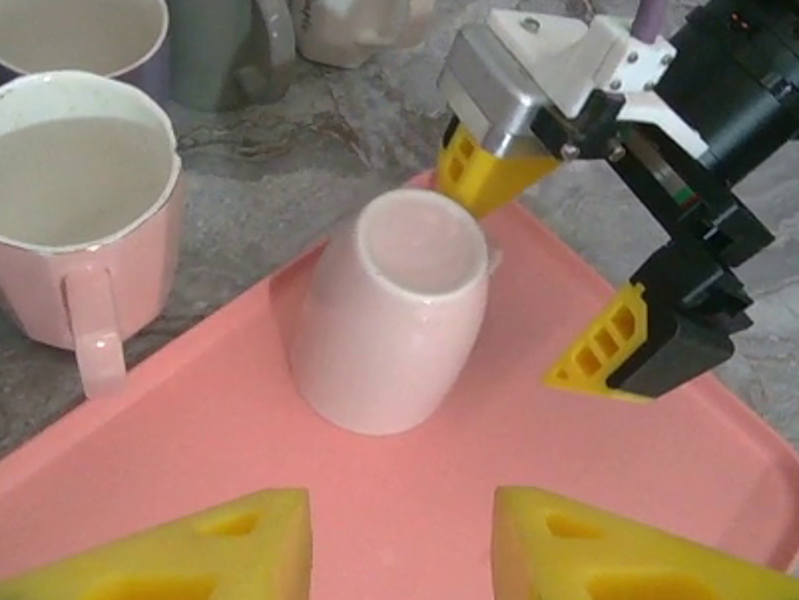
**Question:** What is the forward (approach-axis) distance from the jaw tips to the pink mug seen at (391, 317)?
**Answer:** 18.5 cm.

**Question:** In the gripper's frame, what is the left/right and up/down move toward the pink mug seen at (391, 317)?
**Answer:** Left: 0.3 cm / down: 8.3 cm.

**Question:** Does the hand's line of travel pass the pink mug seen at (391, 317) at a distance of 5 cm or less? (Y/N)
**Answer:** N.

